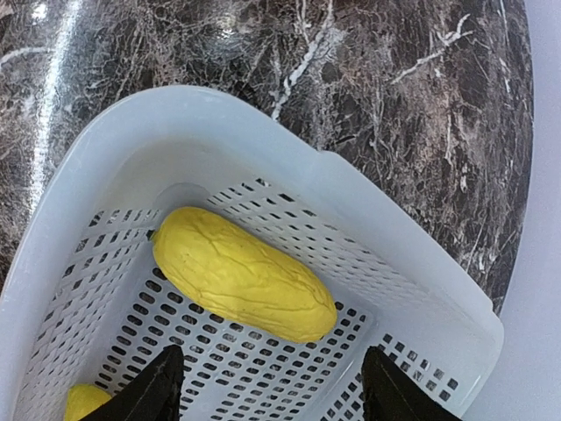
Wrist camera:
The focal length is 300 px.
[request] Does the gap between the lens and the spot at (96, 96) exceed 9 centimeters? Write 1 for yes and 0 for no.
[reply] 1
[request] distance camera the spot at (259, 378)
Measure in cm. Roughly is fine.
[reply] 21
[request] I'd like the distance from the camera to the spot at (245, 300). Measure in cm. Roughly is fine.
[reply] 14
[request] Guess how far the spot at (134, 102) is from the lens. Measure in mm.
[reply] 70
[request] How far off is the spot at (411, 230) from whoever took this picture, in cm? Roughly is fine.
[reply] 10
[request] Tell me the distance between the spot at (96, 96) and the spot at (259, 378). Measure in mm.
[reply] 229
